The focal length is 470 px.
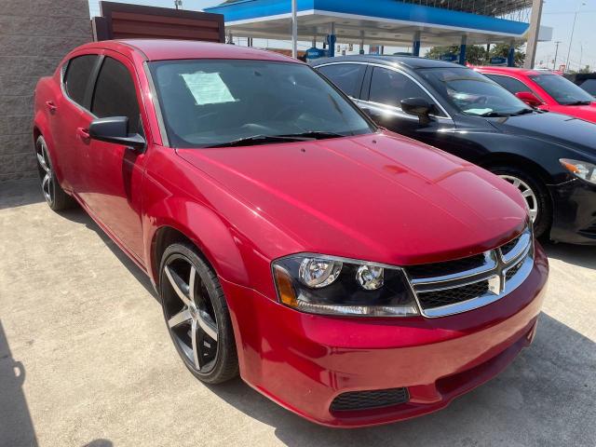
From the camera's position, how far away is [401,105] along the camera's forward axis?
4.53m

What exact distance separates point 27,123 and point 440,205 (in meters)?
5.70

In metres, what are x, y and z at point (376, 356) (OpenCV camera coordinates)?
(0.28, 0.47, 1.68)

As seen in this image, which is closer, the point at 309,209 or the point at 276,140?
the point at 309,209

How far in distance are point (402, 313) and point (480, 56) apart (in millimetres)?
66232

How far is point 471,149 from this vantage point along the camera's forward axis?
4.40m

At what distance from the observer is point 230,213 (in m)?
1.97

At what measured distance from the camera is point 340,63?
5617mm

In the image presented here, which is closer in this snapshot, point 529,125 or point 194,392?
point 194,392

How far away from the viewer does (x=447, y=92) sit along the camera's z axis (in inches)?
188

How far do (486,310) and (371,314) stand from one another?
0.50 m

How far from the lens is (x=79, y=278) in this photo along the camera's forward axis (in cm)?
344

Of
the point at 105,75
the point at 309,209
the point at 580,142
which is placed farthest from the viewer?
the point at 580,142

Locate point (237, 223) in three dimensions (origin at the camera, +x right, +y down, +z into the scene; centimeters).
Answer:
(-25, 0, 192)

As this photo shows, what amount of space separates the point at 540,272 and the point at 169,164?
1.90 metres

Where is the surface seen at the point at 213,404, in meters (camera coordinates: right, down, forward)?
(-0.40, 0.86, 2.24)

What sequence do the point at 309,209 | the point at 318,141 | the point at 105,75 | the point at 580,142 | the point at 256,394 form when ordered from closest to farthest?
1. the point at 309,209
2. the point at 256,394
3. the point at 318,141
4. the point at 105,75
5. the point at 580,142

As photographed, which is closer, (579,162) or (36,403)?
(36,403)

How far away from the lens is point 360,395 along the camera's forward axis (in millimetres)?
1786

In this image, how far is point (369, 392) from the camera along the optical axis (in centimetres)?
179

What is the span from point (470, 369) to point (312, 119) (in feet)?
5.82

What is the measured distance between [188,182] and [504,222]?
1.46 meters

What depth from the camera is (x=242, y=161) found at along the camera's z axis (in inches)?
91.7
